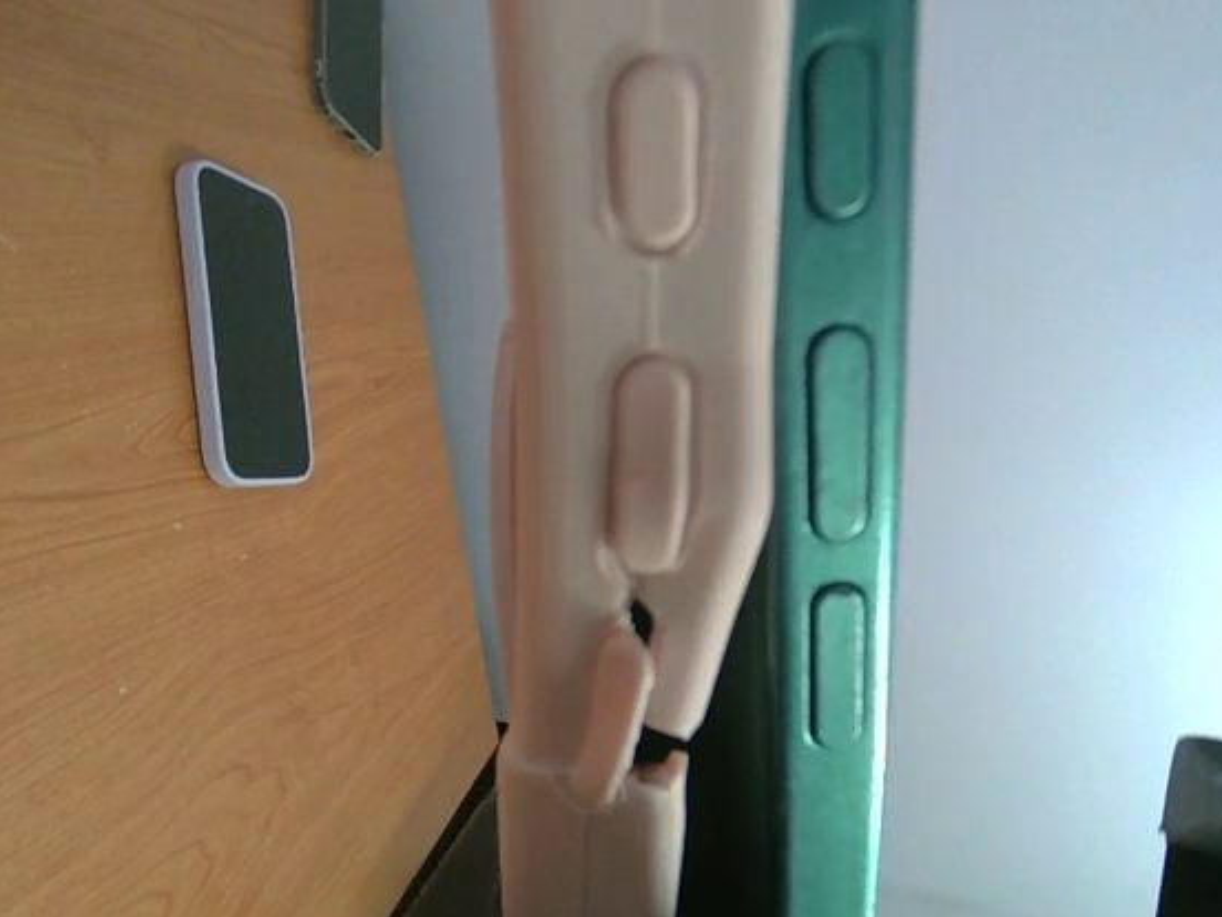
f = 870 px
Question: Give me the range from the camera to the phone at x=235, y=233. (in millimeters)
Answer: 414 mm

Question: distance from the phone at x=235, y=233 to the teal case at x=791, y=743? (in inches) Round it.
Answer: 17 in

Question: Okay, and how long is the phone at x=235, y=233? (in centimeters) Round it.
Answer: 15 cm

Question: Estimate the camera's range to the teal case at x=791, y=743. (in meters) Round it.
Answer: 0.06 m

